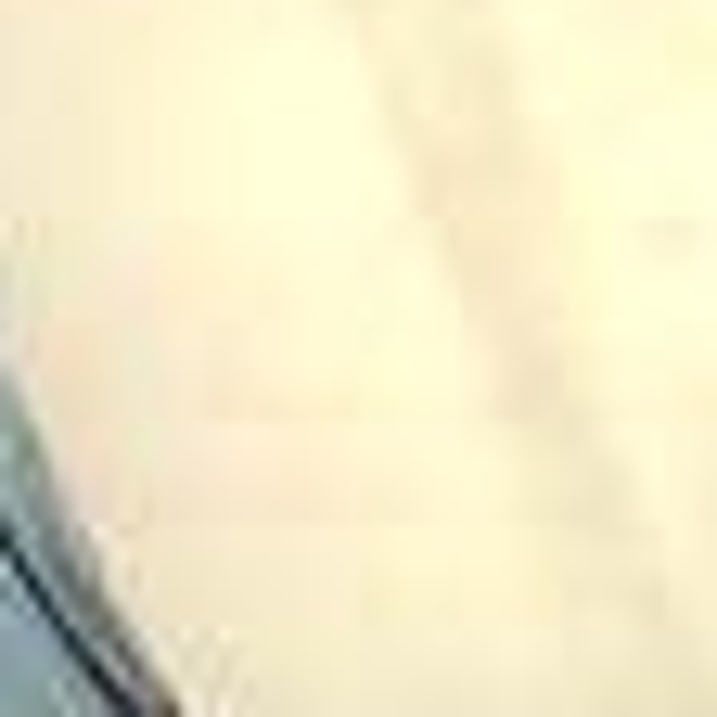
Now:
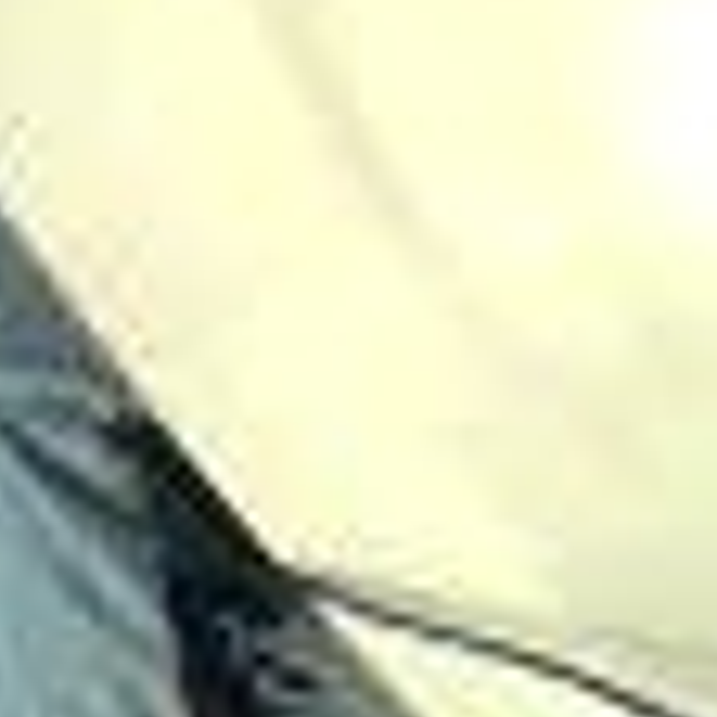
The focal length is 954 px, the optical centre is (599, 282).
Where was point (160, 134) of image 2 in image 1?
[152, 303]
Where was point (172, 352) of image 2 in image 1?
[141, 545]
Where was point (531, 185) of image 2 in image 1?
[653, 611]
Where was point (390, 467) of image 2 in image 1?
out of view
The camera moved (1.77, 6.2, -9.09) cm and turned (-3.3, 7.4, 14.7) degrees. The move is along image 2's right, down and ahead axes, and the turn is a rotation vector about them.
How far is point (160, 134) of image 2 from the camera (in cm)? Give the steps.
Same point in image 1: (152, 303)
Lens distortion: too large to triangulate
Estimated depth ≈ 25.8 cm
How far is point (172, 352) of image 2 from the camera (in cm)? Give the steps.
Same point in image 1: (141, 545)
Lens distortion: too large to triangulate
Estimated depth ≈ 30.4 cm
